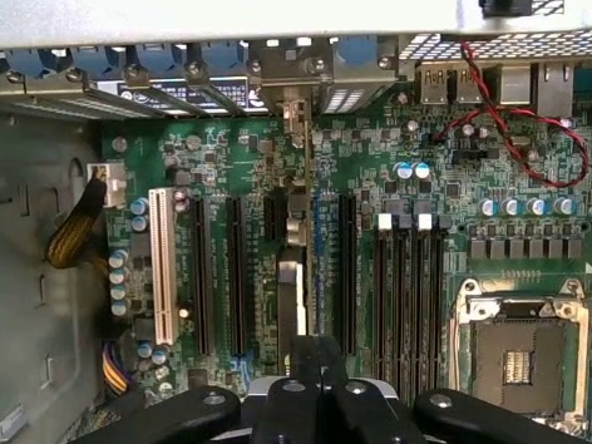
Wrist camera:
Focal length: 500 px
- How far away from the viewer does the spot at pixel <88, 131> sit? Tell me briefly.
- 268 millimetres.
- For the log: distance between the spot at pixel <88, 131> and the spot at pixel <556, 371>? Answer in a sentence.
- They're about 294 millimetres apart.
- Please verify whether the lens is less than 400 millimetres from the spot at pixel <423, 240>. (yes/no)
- Yes
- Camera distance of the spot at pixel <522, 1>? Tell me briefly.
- Somewhere near 117 millimetres.
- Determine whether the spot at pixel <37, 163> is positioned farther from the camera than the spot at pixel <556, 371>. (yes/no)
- No
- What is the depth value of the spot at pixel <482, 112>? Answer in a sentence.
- The spot at pixel <482, 112> sits about 261 millimetres away.
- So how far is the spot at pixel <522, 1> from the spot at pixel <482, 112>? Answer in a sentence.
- It's about 151 millimetres.
